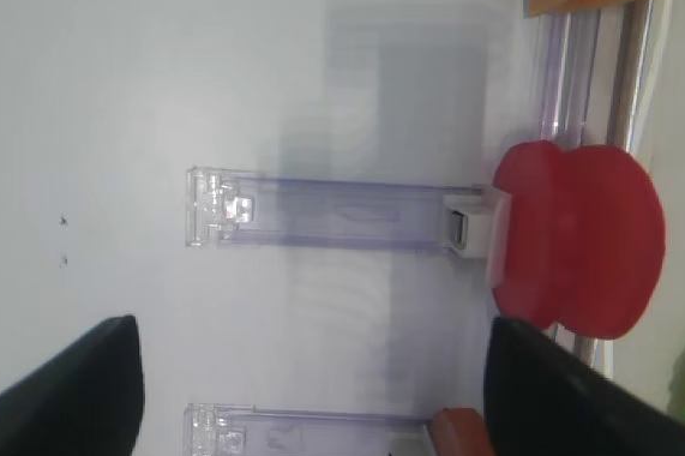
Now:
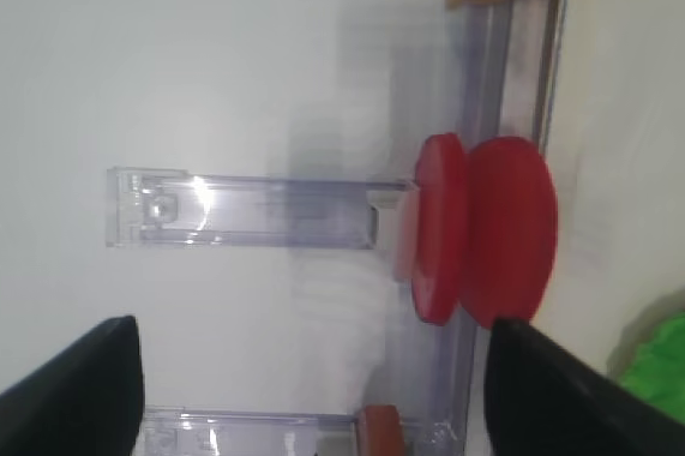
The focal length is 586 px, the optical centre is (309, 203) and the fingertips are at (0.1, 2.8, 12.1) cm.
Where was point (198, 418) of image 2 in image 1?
[269, 417]
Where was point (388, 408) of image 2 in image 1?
[468, 411]
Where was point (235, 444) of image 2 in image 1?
[307, 443]
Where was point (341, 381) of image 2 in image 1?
[412, 383]
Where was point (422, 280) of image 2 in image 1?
[512, 286]
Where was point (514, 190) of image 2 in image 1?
[617, 199]
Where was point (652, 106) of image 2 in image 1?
out of view
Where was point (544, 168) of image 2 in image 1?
[647, 178]
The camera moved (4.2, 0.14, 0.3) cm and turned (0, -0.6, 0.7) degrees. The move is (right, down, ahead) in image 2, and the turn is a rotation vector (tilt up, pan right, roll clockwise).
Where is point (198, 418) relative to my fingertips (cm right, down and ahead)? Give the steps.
In image 1: (269, 417)
Lens distortion: small
With the camera's turn undone = (269, 417) rotated by (0, 0.6, -0.7) degrees = (278, 417)
Disparity in x = 278 - 198 = 80 px
Pixels from centre = 278 - 309 = -31 px
Depth = (focal length · move right - pixels from centre · move ahead) / disparity = (586 · 4.2 - (-31) · 0.3) / 80 = (2461.2 - (-9.3)) / 80 = 2470.5 / 80 = 30.9 cm
Right of the camera = (x - centre x) · depth / focal length = (198 - 309) · 30.9 / 586 = -5.9 cm
Down from the camera = (y - centre y) · depth / focal length = (418 - 203) · 30.9 / 586 = 11.3 cm
From the fingertips = (right, down, depth) - fingertips = (-5.9, 11.3, 30.9) - (0.1, 2.8, 12.1) = (-6.0, 8.5, 18.8) cm
Would closing now pinch that exact spot? no
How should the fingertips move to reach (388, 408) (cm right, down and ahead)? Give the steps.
In image 1: (468, 411)
Lens distortion: small
With the camera's turn undone = (468, 411) rotated by (0, 0.6, -0.7) degrees = (477, 410)
Disparity in x = 477 - 388 = 89 px
Pixels from centre = 477 - 309 = 168 px
Depth = (focal length · move right - pixels from centre · move ahead) / disparity = (586 · 4.2 - 168 · 0.3) / 89 = (2461.2 - 50.4) / 89 = 2410.8 / 89 = 27.1 cm
Right of the camera = (x - centre x) · depth / focal length = (388 - 309) · 27.1 / 586 = 3.7 cm
Down from the camera = (y - centre y) · depth / focal length = (408 - 203) · 27.1 / 586 = 9.5 cm
From the fingertips = (right, down, depth) - fingertips = (3.7, 9.5, 27.1) - (0.1, 2.8, 12.1) = (3.6, 6.7, 15.0) cm
Would closing now pinch that exact spot? no
